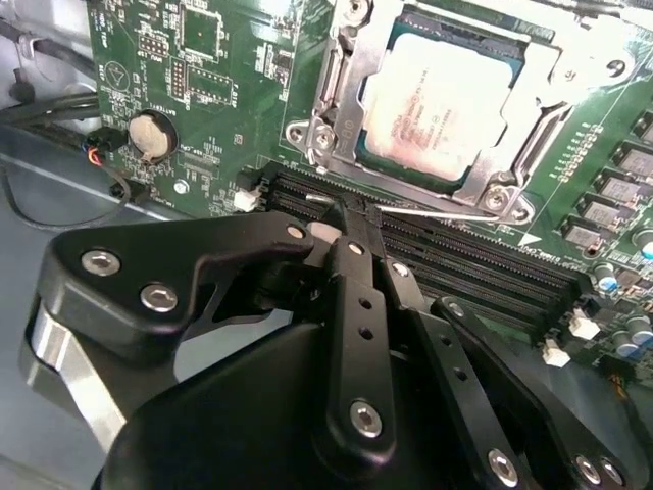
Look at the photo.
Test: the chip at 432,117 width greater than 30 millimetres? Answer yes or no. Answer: yes
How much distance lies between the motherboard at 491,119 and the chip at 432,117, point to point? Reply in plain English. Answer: The Euclidean distance from the motherboard at 491,119 to the chip at 432,117 measures 19 millimetres.
